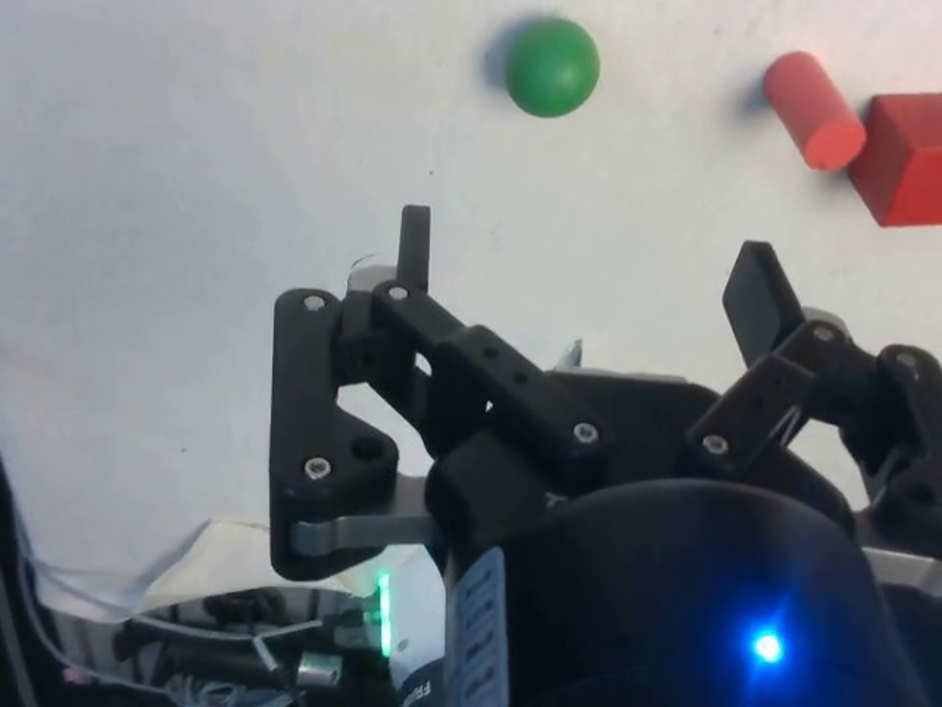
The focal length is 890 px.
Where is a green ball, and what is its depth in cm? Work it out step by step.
Position in the image: (552, 65)
Endpoints: (505, 67), (598, 67)
Apparent span = 598 - 505 = 93 px
Real span ~ 4.2 cm
Distance from the camera = focal length * real span / apparent span = 890 * 4.2 / 93 = 40.2 cm
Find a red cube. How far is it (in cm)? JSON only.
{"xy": [904, 156], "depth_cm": 44.9}
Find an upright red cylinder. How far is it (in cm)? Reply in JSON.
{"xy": [811, 108], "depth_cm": 42.1}
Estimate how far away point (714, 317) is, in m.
0.580
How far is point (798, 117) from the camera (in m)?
0.426
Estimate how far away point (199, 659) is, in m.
0.809
